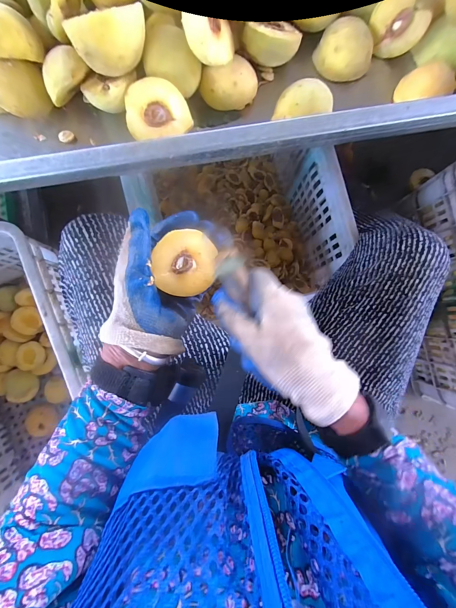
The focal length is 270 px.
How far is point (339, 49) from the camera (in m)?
0.30
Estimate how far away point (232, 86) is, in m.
0.30
